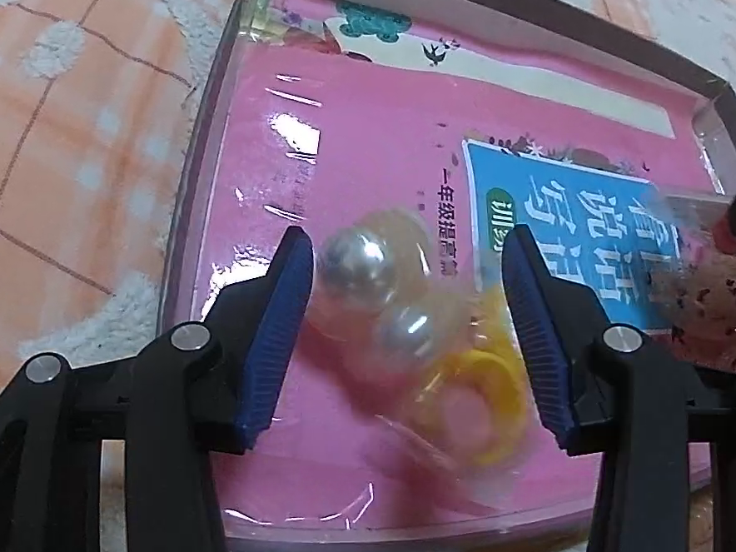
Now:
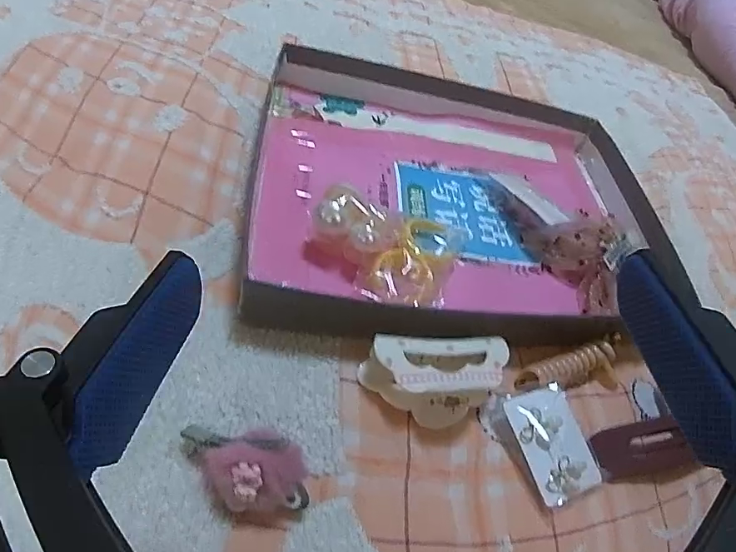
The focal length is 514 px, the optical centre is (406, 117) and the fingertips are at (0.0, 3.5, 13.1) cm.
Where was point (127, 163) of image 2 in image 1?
out of view
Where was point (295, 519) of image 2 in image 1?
out of view
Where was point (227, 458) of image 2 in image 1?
out of view
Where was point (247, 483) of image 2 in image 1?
out of view
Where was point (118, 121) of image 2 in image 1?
out of view
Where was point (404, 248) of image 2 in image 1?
[493, 356]
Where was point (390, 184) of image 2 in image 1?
[457, 189]
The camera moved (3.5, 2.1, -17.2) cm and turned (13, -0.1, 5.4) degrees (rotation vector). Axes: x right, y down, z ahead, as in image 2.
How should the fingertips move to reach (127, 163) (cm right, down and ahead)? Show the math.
Match in image 1: out of view, so can't triangulate
Estimated depth ≈ 28.5 cm
Right of the camera ≈ -17.3 cm
Down from the camera ≈ 2.9 cm
From the fingertips = (right, down, depth) - fingertips = (-17.3, 2.9, 28.5) - (0.0, 3.5, 13.1) = (-17.3, -0.6, 15.4) cm
Is that point where the fingertips would close? no
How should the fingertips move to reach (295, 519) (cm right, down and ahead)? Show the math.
Match in image 1: out of view, so can't triangulate
Estimated depth ≈ 15.8 cm
Right of the camera ≈ -4.5 cm
Down from the camera ≈ 16.4 cm
From the fingertips = (right, down, depth) - fingertips = (-4.5, 16.4, 15.8) - (0.0, 3.5, 13.1) = (-4.5, 12.9, 2.7) cm
Is that point where the fingertips would close? no
